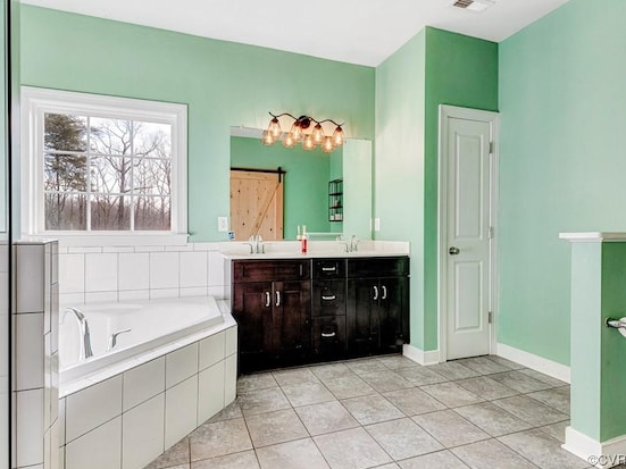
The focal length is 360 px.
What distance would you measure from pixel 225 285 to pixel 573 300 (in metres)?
2.18

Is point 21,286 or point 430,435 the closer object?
point 21,286

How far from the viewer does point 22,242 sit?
0.99 meters

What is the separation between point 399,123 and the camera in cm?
319

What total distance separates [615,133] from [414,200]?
1.28 metres

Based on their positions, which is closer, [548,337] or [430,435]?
[430,435]

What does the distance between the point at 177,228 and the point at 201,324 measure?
1077mm

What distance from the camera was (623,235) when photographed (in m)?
1.68

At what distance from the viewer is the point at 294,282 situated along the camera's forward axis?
2.72 m

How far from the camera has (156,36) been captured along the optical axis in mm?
2754

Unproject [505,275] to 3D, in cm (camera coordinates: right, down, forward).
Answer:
(159, 34, 310)

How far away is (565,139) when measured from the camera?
2616 mm

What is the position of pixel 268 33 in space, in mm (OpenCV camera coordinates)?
(-361, -1619, 2884)

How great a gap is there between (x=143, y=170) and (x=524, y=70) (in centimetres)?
311

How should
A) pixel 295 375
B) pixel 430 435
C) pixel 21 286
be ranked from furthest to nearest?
pixel 295 375
pixel 430 435
pixel 21 286

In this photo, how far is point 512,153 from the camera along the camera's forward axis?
9.93 ft

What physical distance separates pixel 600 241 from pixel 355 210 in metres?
2.02

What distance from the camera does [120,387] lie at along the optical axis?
1.45 meters

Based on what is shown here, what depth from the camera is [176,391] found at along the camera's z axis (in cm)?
173

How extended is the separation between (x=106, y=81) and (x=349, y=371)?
9.27ft

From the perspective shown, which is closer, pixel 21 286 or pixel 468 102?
pixel 21 286

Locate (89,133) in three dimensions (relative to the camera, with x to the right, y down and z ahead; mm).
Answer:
(-1698, -766, 2647)

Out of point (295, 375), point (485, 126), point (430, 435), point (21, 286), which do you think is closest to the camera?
point (21, 286)
